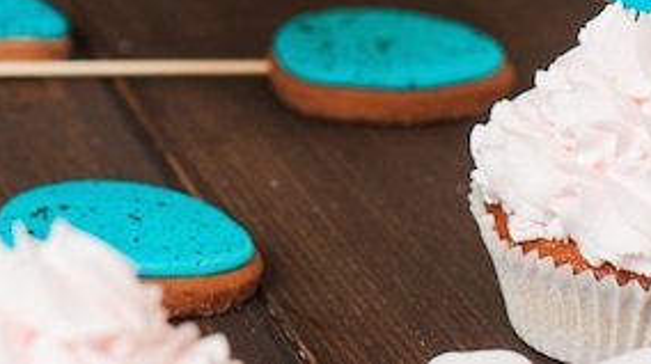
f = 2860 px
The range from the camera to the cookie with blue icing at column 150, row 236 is 65.4 centimeters.
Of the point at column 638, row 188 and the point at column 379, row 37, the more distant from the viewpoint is the point at column 379, row 37.
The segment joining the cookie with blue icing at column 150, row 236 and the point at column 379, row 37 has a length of 11.9 centimeters.
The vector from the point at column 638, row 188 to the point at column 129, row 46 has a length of 17.9 centimeters.
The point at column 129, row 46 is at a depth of 76.5 centimeters.
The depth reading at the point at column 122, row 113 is 73.0 centimeters.
